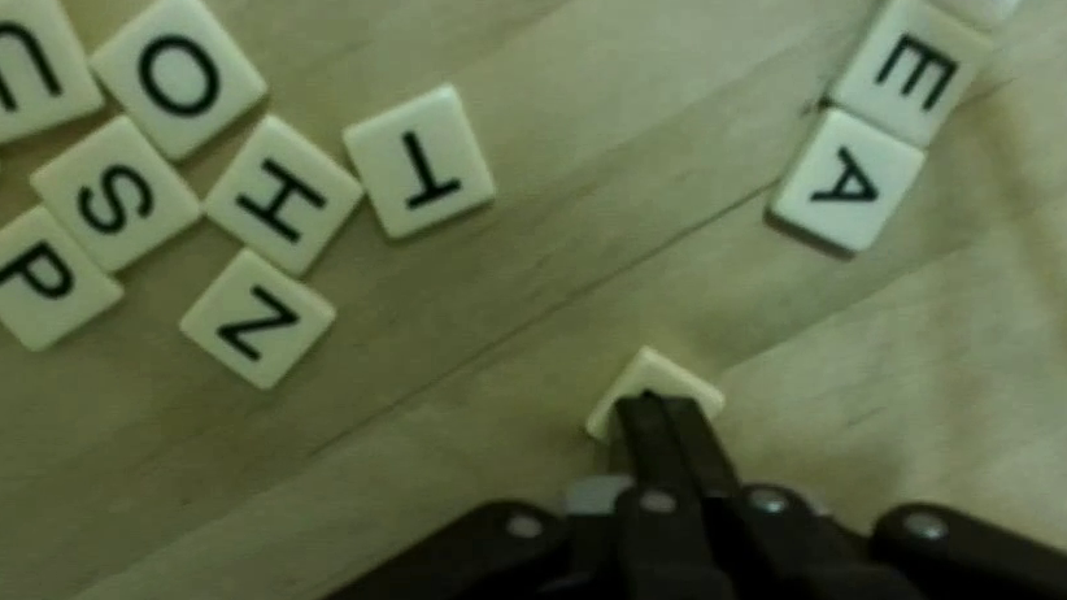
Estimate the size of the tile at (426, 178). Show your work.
Physical size ≈ 1.9 cm
Opposite edges: (396, 107), (445, 220)
Size in the image = sqrt((445 - 396)^2 + (220 - 107)^2) = 123 px
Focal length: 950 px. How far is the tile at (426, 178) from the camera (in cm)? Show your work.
Distance = focal length * physical size / size in the image = 950 * 1.9 / 123 = 14.7 cm
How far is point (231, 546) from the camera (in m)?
0.18
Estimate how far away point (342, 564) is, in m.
0.18
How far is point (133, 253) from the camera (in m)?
0.15
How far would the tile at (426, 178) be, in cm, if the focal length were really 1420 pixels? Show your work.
Distance = focal length * physical size / size in the image = 1420 * 1.9 / 123 = 21.9 cm
